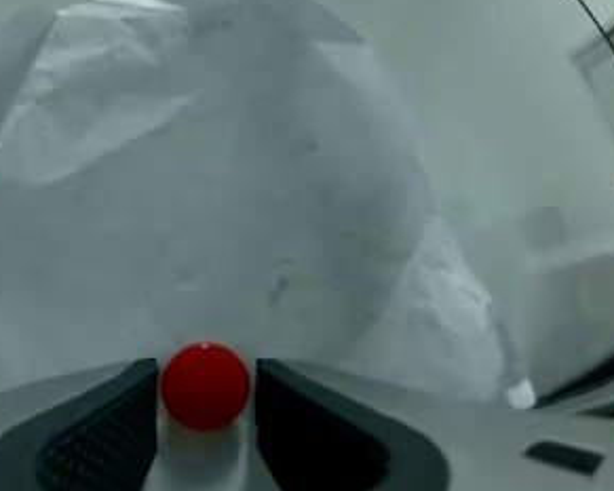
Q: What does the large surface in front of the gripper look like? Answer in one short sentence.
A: It is a pale greyish-white surface with shiny creases and a few faint dark marks.
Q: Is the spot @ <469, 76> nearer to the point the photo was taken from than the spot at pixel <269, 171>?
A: no
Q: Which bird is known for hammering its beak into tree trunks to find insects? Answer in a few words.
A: The woodpecker.
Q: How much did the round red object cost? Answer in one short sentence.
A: The photo can't tell me what the round red object cost.
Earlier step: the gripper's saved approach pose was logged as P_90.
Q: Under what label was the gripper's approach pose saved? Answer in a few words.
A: It was P_90.
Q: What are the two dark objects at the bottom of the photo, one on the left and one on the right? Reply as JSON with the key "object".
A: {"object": "gripper fingers"}
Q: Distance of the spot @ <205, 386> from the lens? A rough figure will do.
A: roughly 4 inches
